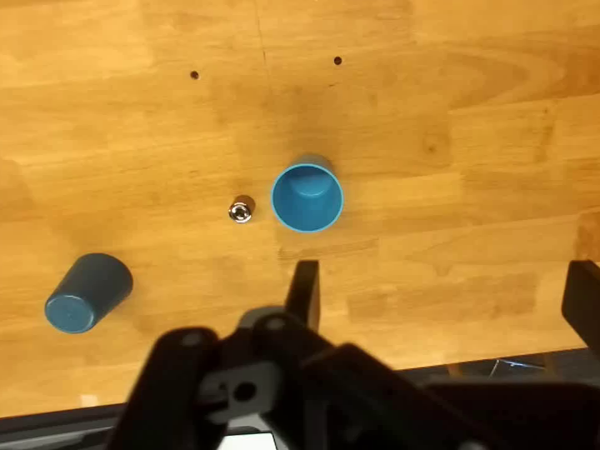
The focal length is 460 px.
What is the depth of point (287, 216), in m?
0.51
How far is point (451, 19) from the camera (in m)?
0.49
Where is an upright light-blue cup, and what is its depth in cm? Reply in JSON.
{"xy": [307, 199], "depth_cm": 55.4}
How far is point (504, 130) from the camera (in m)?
0.55
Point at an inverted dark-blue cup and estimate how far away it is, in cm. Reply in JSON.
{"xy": [89, 292], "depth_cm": 53.1}
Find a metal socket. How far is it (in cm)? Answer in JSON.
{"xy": [242, 209], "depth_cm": 55.0}
